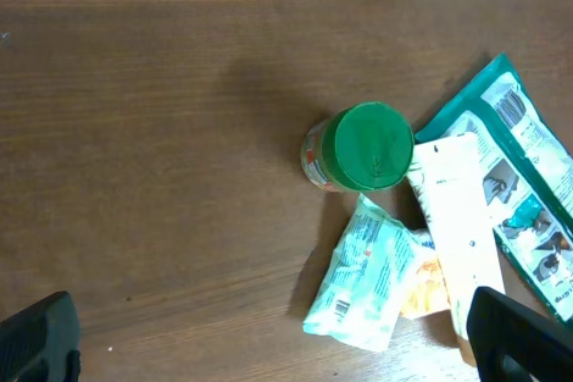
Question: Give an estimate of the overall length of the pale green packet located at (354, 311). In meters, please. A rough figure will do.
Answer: 0.12 metres

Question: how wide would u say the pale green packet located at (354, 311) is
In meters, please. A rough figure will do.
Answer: 0.07 metres

